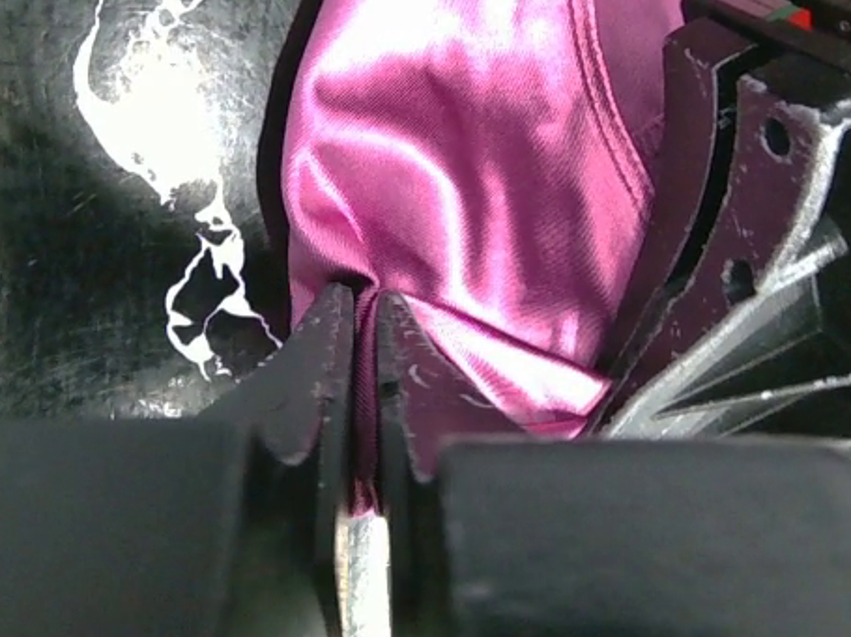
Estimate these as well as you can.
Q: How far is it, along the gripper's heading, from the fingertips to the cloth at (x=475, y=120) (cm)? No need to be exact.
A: roughly 4 cm
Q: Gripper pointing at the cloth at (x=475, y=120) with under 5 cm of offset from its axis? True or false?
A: true
